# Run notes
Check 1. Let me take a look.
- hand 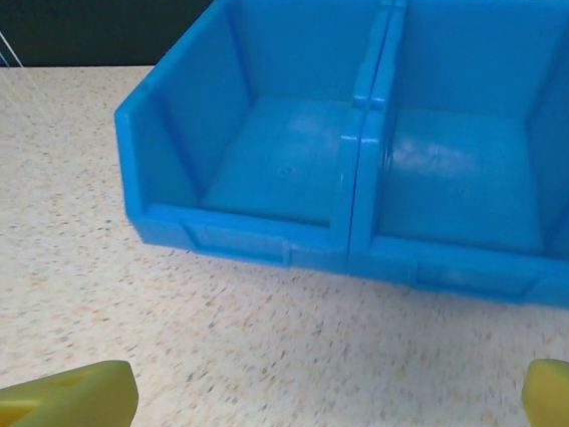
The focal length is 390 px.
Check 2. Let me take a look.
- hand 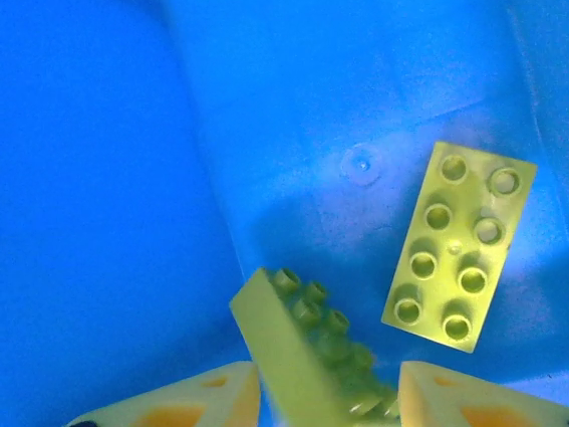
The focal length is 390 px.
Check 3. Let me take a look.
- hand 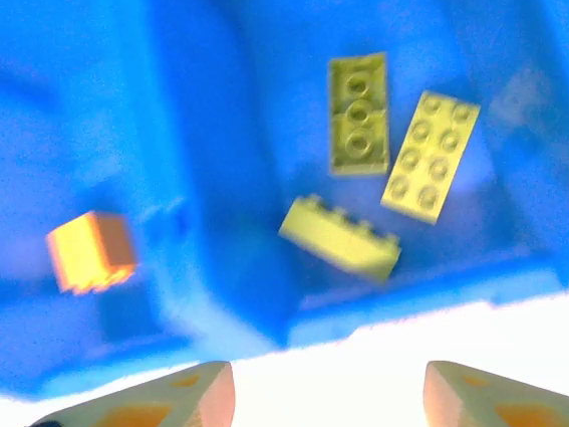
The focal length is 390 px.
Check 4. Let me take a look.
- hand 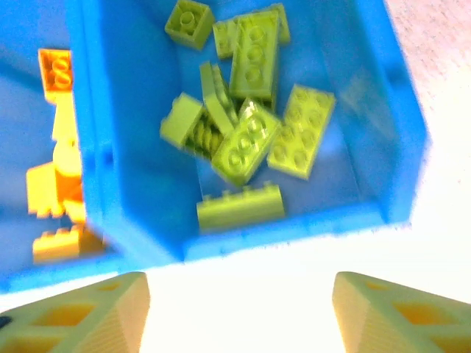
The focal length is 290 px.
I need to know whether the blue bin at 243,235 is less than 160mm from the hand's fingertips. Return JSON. {"answer": true}
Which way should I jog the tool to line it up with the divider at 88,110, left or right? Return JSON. {"answer": "left"}
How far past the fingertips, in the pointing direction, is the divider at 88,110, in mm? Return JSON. {"answer_mm": 88}
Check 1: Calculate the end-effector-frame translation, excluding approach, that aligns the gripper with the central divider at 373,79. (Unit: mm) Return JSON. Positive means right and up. {"right_mm": 30, "up_mm": 50}
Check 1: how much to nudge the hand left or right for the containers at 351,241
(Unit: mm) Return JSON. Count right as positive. {"right_mm": 16}
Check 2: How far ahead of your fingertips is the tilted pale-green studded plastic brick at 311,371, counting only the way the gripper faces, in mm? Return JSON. {"answer_mm": 22}
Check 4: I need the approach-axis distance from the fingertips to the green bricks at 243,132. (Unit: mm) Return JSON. {"answer_mm": 143}
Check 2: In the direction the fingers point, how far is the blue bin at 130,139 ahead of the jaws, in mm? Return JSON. {"answer_mm": 66}
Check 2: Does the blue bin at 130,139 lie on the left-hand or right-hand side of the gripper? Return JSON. {"answer": "left"}
